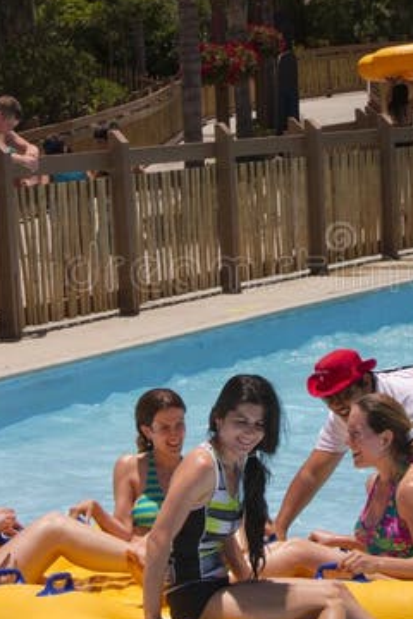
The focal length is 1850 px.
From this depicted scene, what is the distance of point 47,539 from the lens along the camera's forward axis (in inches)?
236

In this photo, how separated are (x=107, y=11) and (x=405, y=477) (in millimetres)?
28167

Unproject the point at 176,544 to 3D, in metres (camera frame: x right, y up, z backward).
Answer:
(-0.09, -0.67, -5.35)

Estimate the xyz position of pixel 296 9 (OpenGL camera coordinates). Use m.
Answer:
(2.01, 6.69, -41.10)

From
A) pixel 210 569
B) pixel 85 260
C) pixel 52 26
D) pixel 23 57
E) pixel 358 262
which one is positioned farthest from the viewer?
pixel 52 26

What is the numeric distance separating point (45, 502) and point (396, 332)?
5.12m

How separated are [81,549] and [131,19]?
27.9 metres

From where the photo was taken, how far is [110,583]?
5772mm

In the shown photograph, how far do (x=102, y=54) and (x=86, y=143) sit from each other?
13.1 meters

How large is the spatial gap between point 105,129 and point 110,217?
62.4 inches

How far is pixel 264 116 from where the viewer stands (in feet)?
91.7

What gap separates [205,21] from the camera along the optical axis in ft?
145

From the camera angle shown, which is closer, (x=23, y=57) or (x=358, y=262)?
(x=358, y=262)

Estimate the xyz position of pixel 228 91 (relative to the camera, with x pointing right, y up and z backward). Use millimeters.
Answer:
(359, 3635, -30864)

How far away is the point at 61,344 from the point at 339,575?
554 centimetres

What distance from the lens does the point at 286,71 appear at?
2490 cm

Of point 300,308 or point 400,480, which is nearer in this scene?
point 400,480

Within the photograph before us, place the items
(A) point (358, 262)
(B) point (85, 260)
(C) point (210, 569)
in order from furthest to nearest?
(A) point (358, 262) → (B) point (85, 260) → (C) point (210, 569)

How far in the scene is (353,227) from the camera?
15.2 metres

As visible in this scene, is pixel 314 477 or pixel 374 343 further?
pixel 374 343

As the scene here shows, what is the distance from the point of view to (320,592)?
17.1 feet

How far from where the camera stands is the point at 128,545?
5.95 meters

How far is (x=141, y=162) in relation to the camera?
12541 millimetres
